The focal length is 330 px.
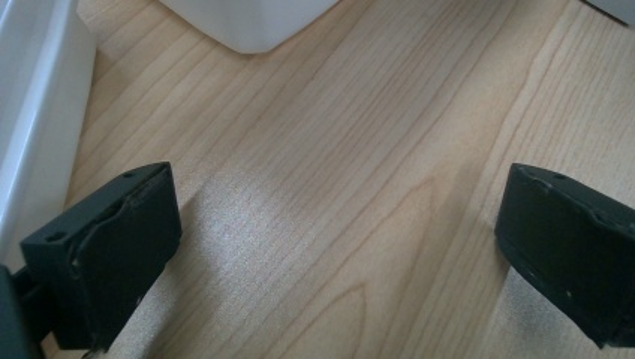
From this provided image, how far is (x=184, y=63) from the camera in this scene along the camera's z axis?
12.2 centimetres

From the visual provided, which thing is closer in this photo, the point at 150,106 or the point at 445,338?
the point at 445,338

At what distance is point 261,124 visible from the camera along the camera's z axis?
11.2 cm

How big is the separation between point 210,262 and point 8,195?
0.050m

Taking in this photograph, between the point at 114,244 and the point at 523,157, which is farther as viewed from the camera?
the point at 523,157

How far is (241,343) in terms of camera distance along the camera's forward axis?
0.087 m

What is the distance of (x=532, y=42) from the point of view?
0.129 m

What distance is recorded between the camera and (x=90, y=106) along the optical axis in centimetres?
11.4

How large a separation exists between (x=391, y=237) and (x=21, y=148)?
0.101m

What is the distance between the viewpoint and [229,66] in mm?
121

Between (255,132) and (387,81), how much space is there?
0.052 meters

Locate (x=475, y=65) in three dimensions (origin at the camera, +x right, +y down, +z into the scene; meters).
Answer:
(0.061, -0.044, 0.124)

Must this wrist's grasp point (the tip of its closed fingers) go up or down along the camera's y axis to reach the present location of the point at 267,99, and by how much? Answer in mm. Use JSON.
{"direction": "up", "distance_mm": 31}

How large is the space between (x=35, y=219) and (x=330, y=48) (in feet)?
0.344

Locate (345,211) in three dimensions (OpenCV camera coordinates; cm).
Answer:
(0.9, 1.0, 10.1)

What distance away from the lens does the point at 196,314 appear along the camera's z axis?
8.9 centimetres

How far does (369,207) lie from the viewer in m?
0.102

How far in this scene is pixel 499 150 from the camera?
0.111 m

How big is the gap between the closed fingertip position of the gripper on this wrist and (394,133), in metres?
0.024

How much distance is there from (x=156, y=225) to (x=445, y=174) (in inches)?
3.38

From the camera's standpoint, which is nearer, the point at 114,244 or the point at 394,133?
the point at 114,244

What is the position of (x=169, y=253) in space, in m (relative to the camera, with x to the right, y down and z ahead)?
(-0.034, 0.017, 0.075)

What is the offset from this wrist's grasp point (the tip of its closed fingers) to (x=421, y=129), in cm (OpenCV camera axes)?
(2.6, -2.0, 0.1)

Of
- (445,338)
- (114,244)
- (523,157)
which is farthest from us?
(523,157)

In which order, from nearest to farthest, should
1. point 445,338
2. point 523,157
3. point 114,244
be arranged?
point 114,244 → point 445,338 → point 523,157

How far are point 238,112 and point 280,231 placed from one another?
0.148 feet

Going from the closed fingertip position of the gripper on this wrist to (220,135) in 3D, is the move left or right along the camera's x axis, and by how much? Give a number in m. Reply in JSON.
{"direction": "left", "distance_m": 0.043}
